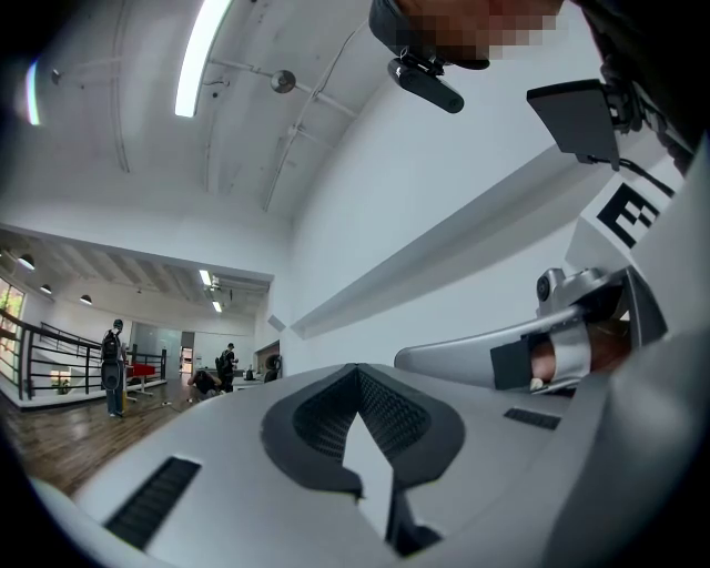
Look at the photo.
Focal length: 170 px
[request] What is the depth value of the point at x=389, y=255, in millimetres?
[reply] Looks like 675 millimetres.
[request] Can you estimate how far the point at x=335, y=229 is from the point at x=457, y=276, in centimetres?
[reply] They're about 85 centimetres apart.
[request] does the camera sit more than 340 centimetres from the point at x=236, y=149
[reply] No.
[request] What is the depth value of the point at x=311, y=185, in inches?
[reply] Looks like 77 inches.
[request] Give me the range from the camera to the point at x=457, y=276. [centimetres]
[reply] The point at x=457, y=276 sits about 58 centimetres away.
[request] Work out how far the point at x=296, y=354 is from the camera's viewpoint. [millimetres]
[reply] 1710 millimetres, roughly.
